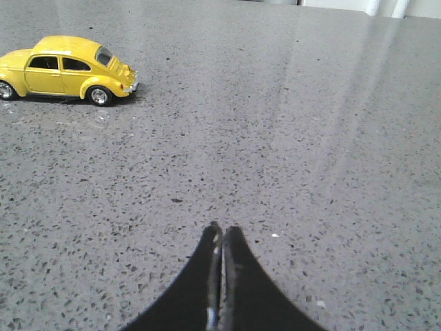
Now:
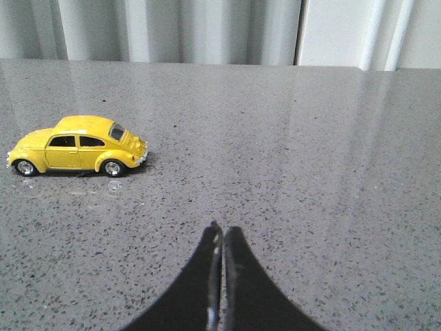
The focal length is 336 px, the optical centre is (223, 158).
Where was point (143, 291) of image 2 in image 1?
[131, 219]
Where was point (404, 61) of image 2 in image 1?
[413, 9]
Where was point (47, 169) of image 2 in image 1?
[27, 93]
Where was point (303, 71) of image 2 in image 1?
[307, 12]
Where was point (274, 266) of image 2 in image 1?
[269, 201]
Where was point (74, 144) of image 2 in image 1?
[56, 66]
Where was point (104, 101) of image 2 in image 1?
[91, 28]
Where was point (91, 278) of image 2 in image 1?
[76, 204]
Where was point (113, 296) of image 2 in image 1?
[99, 223]
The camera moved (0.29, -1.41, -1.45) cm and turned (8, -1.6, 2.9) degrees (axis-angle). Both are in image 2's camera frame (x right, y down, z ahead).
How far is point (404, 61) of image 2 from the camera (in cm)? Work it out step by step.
Same point in image 1: (413, 9)
Lens distortion: small
Without the rotation = (413, 9) rotated by (-8, 1.6, -2.9) degrees = (409, 51)
Parallax in y = 51 - 61 = -10 px
Pixels from centre = 51 - 158 = -107 px
Depth = (focal length * move down - pixels from centre * move ahead) / parallax = (336 * (-1.41) - (-107) * (-1.45)) / (-10) = (-473.76 - 155.15) / (-10) = -628.91 / (-10) = 62.9 cm
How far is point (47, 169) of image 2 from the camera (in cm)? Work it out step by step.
Same point in image 1: (27, 93)
Lens distortion: small
Without the rotation = (27, 93) rotated by (-8, 1.6, -2.9) degrees = (40, 151)
Parallax in y = 151 - 169 = -18 px
Pixels from centre = 151 - 158 = -7 px
Depth = (focal length * move down - pixels from centre * move ahead) / parallax = (336 * (-1.41) - (-7) * (-1.45)) / (-18) = (-473.76 - 10.15) / (-18) = -483.91 / (-18) = 26.9 cm
